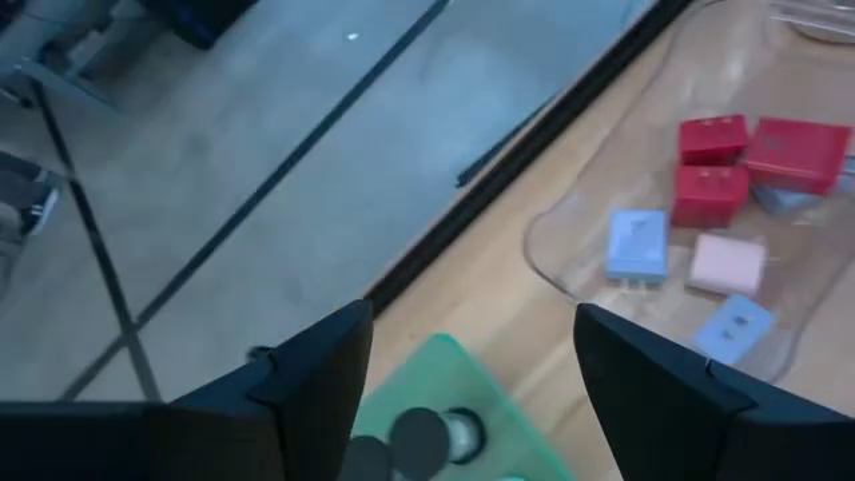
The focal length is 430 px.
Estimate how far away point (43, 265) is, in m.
2.278
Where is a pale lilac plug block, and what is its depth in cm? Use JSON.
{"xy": [726, 273], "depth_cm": 32.5}
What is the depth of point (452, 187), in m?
1.480
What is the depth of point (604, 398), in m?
0.090
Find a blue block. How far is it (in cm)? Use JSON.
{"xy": [636, 253], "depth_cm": 35.0}
